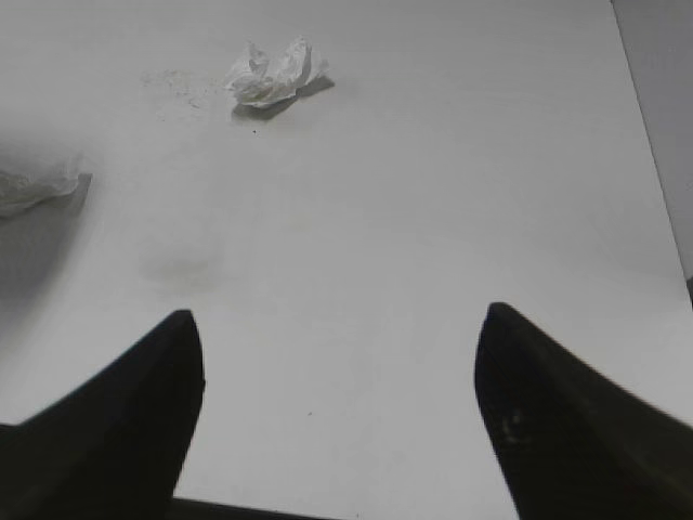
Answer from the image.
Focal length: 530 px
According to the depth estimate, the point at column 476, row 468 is 31 centimeters from the camera.
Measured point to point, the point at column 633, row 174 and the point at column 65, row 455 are 47 centimeters apart.
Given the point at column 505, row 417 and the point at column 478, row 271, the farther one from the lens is the point at column 478, row 271.
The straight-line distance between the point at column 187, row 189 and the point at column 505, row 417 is 33 centimeters.
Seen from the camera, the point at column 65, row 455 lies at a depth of 7 centimeters.
